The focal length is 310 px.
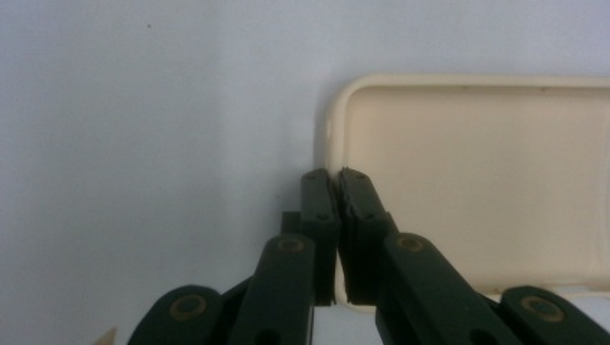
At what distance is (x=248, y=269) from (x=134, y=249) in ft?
0.127

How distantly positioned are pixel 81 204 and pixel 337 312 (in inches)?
3.81

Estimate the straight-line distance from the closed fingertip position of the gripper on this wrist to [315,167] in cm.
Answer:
1.0

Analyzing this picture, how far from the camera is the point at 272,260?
0.062m

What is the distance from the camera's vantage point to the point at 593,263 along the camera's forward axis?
0.141 metres

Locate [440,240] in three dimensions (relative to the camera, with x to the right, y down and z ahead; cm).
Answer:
(5.5, 2.8, 12.5)

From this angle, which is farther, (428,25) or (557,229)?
(557,229)

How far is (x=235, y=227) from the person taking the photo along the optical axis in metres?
0.110

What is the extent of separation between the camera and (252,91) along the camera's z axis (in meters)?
0.107

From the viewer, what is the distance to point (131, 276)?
10.5 cm

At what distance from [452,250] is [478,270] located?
0.052ft

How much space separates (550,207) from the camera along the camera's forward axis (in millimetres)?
134

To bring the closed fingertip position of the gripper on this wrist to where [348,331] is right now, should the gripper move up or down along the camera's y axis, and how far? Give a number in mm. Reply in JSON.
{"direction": "down", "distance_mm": 56}

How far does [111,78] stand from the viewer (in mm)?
98

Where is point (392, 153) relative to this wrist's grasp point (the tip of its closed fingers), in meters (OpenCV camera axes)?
(0.024, -0.014, 0.005)

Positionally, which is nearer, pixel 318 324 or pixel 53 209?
pixel 53 209

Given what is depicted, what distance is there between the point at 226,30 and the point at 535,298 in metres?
0.108

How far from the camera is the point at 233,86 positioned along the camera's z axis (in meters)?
0.105

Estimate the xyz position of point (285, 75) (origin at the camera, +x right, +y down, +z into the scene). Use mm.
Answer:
(-7, -33, 108)

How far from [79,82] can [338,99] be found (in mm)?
83

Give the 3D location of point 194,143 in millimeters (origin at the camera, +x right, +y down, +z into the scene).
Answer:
(-37, -10, 105)

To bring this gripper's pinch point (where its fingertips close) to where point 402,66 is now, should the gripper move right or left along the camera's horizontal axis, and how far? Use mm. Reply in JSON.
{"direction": "right", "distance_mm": 27}

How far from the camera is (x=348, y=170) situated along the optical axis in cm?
9.8

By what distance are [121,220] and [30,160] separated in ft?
0.105
